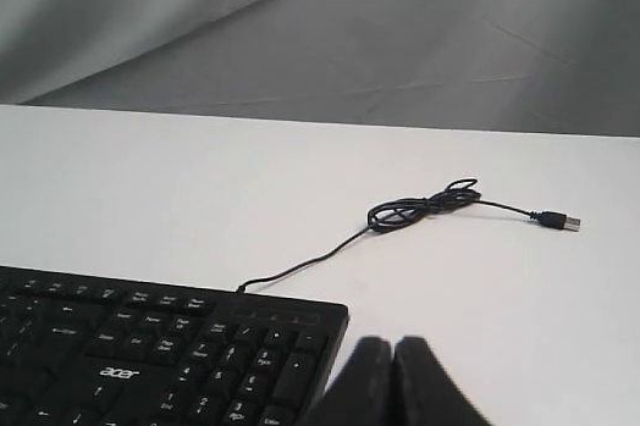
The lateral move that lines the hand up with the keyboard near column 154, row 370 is 11.6 cm left.
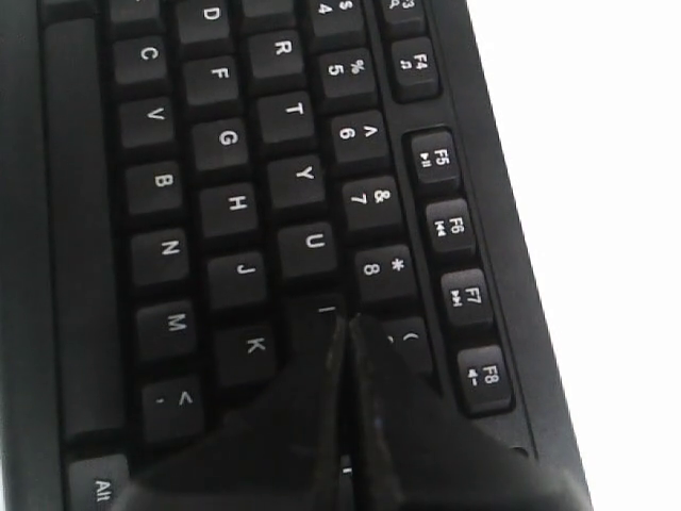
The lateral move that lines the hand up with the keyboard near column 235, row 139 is 3.0 cm left.
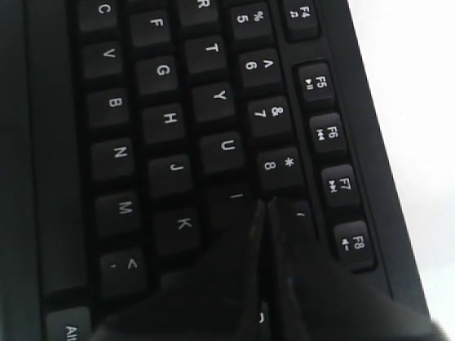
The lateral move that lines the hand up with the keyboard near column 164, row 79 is 3.6 cm left.
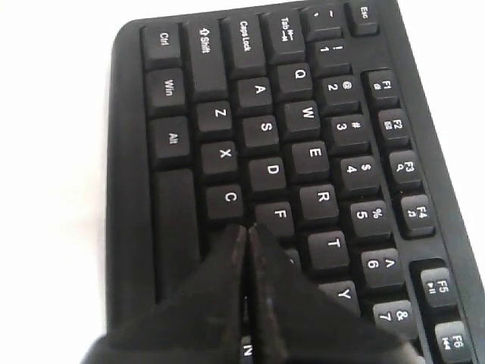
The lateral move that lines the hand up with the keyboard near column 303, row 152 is 2.5 cm right.
